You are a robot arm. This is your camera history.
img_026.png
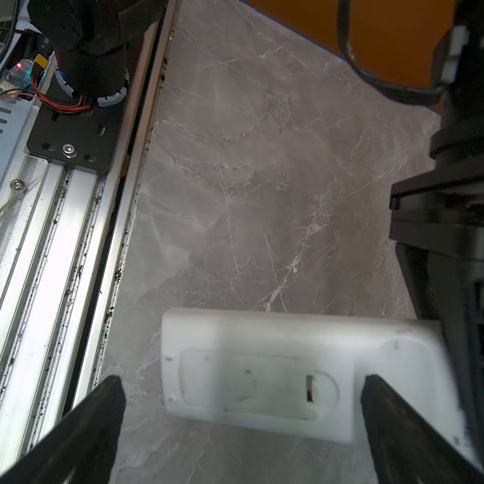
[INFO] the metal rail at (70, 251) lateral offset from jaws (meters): left: 0.161
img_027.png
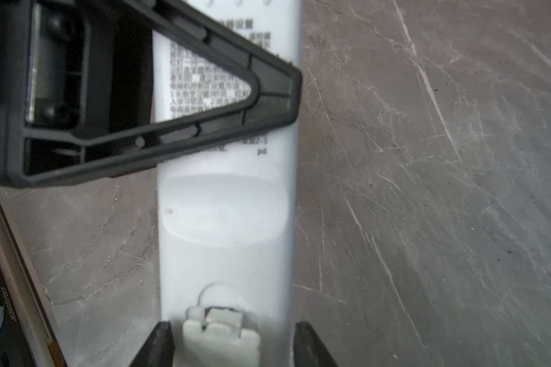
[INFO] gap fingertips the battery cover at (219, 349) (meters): 0.007
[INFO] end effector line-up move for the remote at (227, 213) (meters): left: 0.002 and up: 0.036
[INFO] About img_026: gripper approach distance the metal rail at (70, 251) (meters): 0.159
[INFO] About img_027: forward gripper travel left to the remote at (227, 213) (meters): 0.016
